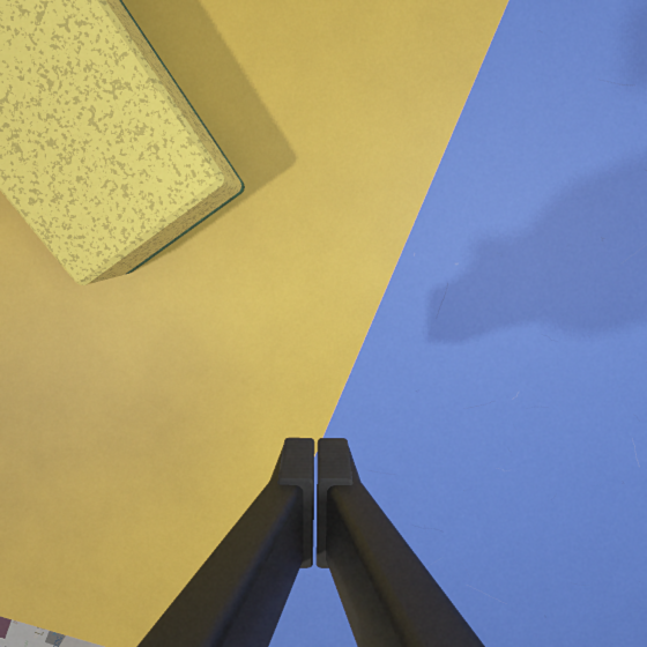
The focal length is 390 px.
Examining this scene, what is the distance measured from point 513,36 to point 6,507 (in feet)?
1.118

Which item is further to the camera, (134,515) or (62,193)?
(134,515)

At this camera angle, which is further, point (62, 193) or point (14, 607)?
point (14, 607)

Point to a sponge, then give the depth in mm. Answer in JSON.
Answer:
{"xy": [101, 138], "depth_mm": 132}

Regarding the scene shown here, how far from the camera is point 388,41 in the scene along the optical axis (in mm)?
156

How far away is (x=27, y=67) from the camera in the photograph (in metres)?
0.127

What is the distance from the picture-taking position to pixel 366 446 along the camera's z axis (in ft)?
0.671

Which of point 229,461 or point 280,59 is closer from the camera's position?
point 280,59

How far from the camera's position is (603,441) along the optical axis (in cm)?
20.2

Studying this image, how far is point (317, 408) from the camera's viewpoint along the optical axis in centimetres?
19.9

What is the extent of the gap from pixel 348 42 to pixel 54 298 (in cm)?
17.5

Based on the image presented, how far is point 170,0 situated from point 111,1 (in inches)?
1.24

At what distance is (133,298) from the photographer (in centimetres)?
18.5

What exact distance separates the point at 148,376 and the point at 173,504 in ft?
0.250

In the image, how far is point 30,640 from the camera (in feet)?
4.842

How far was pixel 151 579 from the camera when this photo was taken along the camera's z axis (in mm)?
228

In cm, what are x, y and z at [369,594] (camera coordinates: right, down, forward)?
(0.8, 4.7, 6.7)

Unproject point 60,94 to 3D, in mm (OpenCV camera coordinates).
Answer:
(-88, -76, 129)
